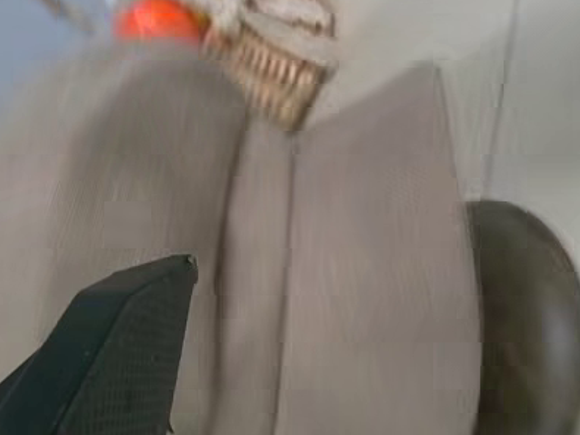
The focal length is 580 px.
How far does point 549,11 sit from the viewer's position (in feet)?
1.00

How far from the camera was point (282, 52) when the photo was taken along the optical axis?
0.52m

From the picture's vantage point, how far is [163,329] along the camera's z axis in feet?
0.30

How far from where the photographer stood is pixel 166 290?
92mm

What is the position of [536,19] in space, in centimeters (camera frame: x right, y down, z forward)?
(13.8, -11.1, 31.4)

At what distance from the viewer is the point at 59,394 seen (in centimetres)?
6.3

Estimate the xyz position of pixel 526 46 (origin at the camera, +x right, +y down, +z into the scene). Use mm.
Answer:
(132, -96, 315)

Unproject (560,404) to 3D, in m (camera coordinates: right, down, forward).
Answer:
(0.105, 0.073, 0.216)

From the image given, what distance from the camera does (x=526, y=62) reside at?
311mm

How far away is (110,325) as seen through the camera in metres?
0.07

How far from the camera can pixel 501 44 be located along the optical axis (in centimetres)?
33.5

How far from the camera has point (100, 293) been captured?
80 mm
